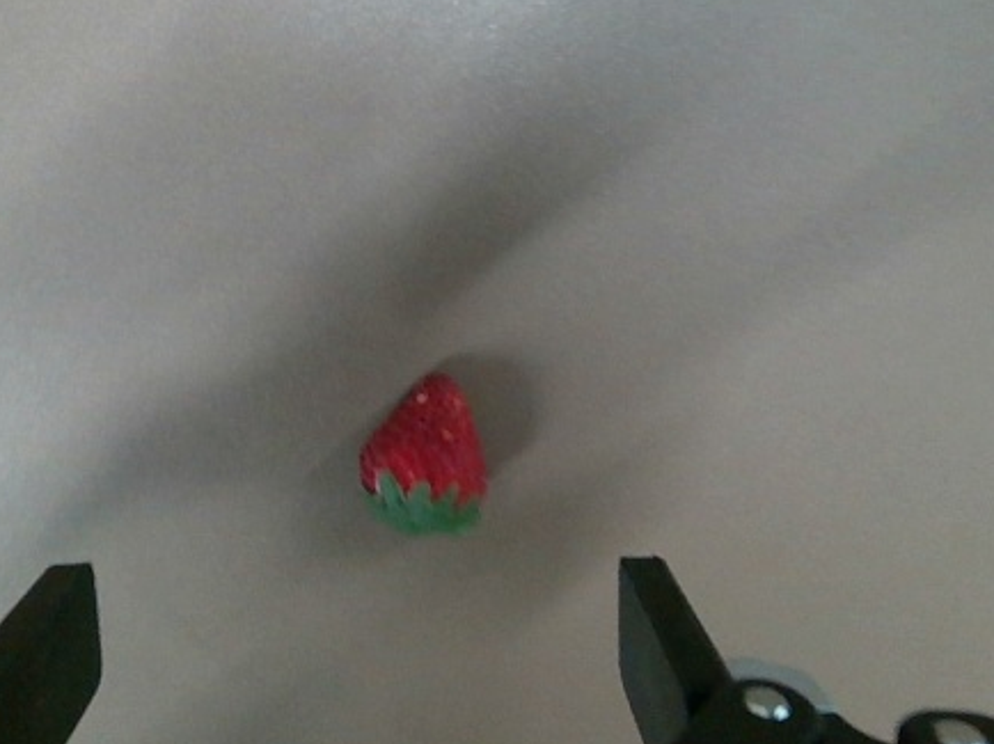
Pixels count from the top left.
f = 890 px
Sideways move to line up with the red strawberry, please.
For the red strawberry: 1.3 centimeters right.
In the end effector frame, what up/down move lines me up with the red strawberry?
Nudge it 0.4 centimeters up.
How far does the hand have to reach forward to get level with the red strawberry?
About 3.7 centimeters along the axis.
